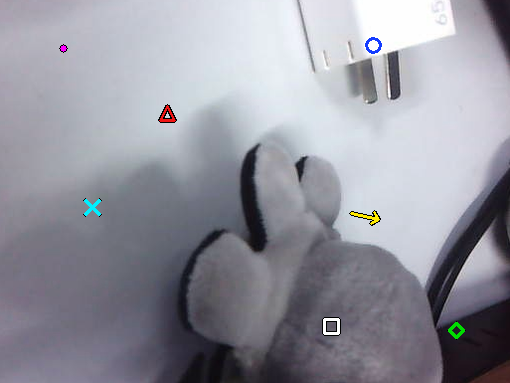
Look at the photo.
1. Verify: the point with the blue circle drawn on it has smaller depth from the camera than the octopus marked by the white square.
no
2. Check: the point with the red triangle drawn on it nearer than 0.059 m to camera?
no
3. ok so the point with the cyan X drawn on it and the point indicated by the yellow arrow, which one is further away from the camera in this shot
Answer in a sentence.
The point indicated by the yellow arrow is deeper.
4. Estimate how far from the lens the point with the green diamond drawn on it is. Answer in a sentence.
That's 0.194 m.
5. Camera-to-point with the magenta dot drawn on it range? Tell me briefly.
Estimated at 0.121 m.
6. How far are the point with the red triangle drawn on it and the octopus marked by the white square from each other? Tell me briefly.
Roughly 0.077 m.
